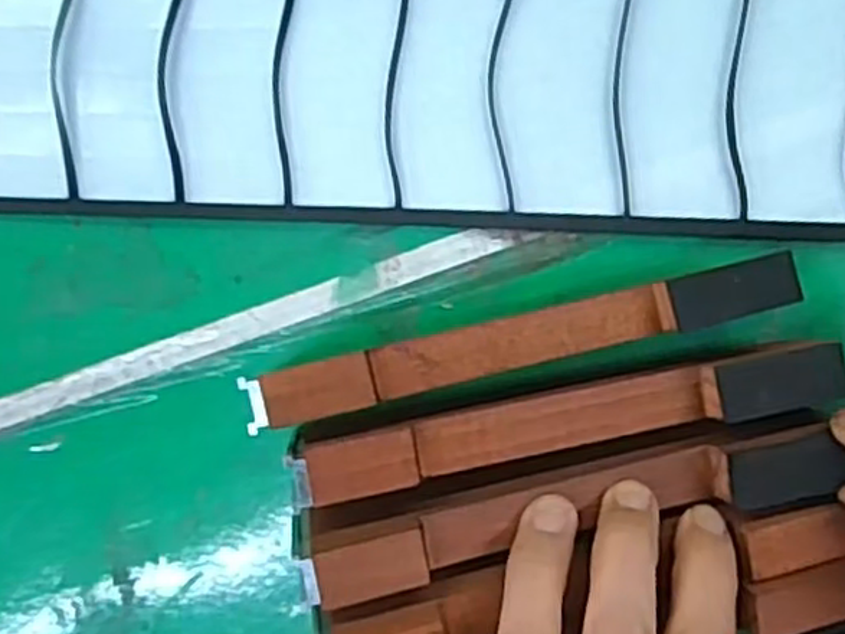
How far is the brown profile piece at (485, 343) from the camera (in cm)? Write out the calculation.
Endpoints: (251, 405), (798, 277)
Real size: about 15.2 cm
Apparent size = sqrt((798 - 251)^2 + (405 - 277)^2) = 562 px
Focal length: about 930 px
Depth = focal length * real size / apparent size = 930 * 15.2 / 562 = 25.2 cm
